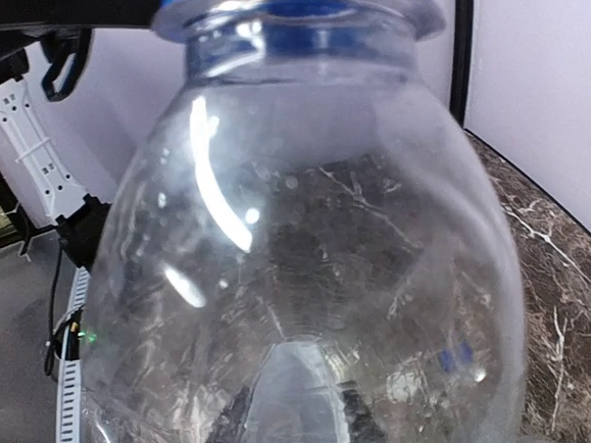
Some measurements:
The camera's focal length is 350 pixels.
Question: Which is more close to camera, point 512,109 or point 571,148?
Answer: Point 571,148

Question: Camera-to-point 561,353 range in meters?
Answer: 0.319 m

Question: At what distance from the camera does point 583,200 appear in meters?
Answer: 0.466 m

